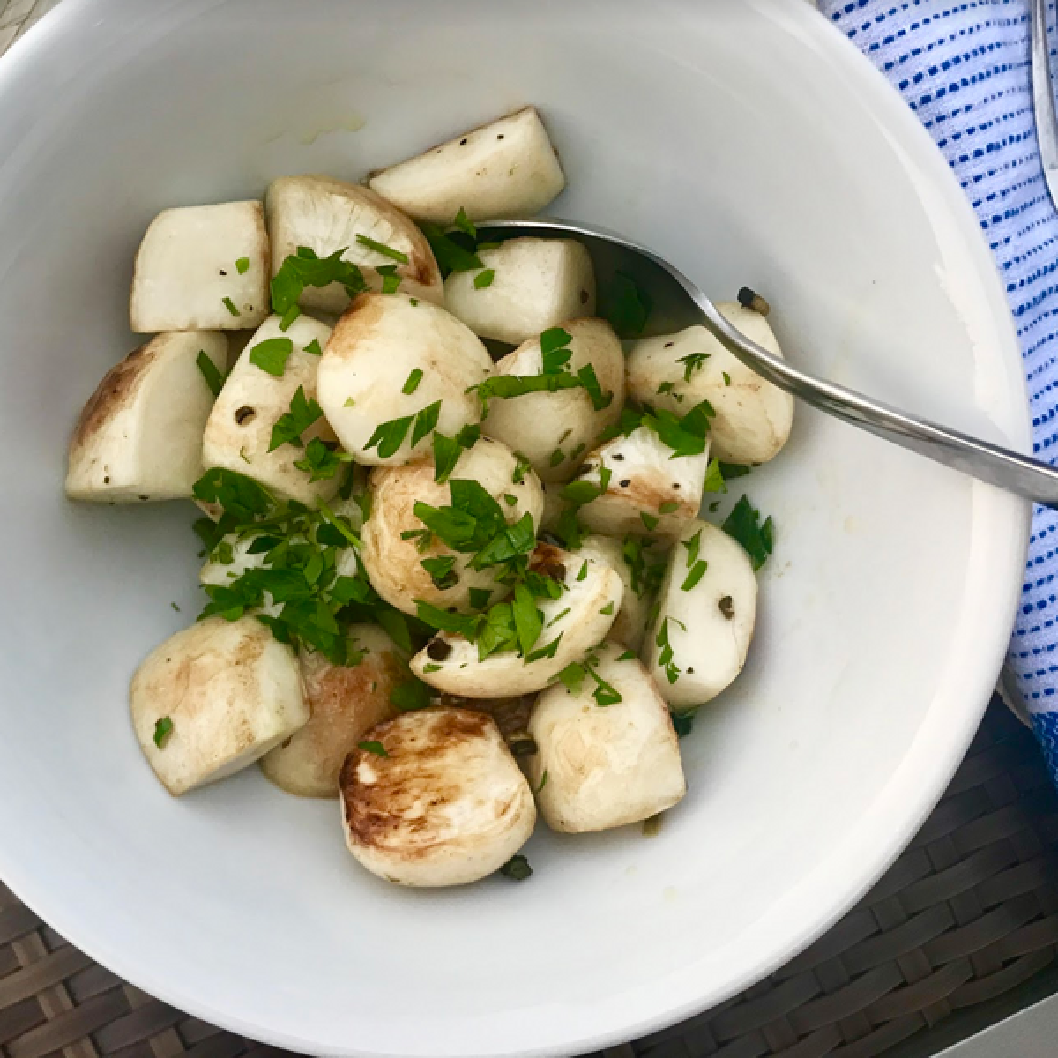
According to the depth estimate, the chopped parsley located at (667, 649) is 315 mm from the camera.
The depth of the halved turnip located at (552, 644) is 302 mm.
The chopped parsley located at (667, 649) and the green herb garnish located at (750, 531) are 35 mm apart.
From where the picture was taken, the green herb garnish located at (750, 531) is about 334 mm away.
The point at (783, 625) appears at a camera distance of 326 mm.
